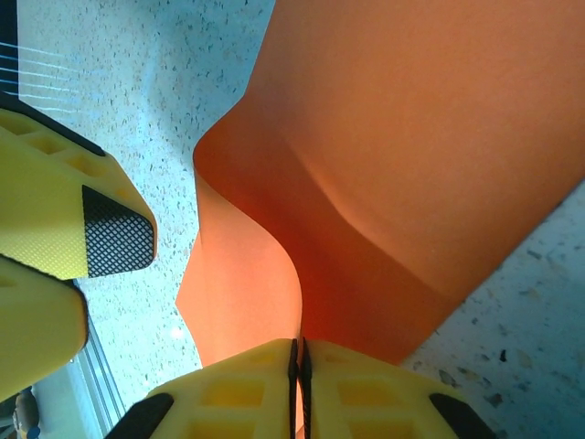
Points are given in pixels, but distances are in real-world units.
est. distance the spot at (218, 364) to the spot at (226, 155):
8.1 centimeters
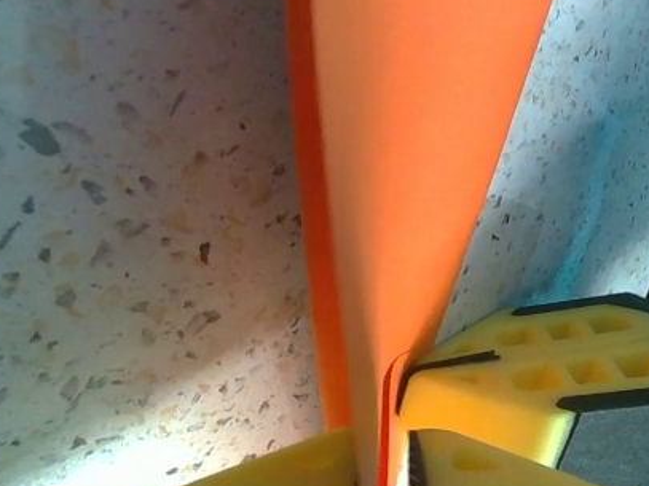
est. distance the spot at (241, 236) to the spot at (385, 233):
3.1 centimeters
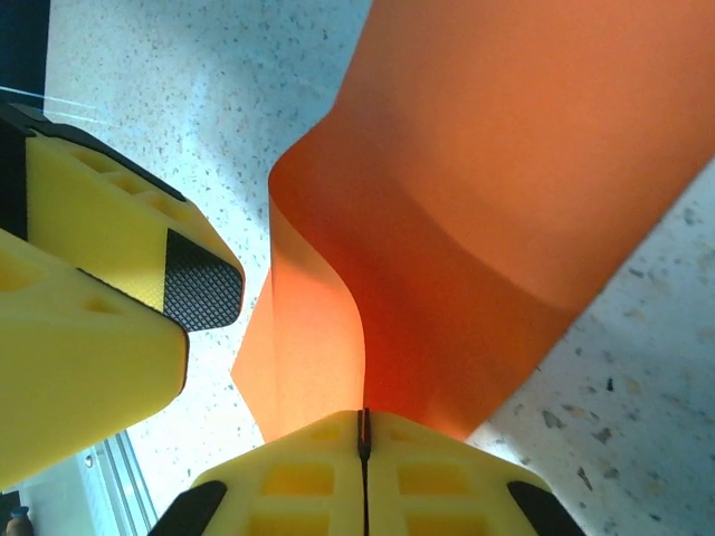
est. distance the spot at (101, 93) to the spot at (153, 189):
28.3 centimeters
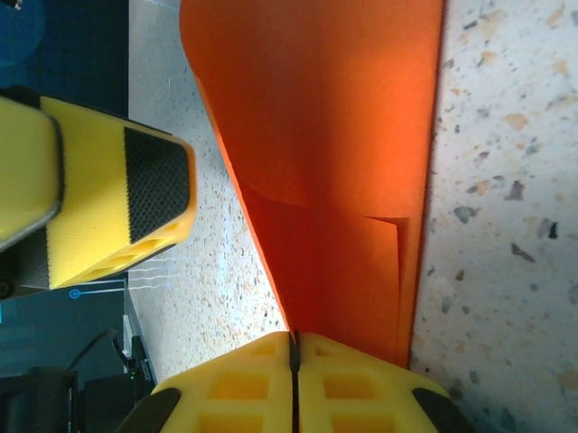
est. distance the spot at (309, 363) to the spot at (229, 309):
11.1 centimeters
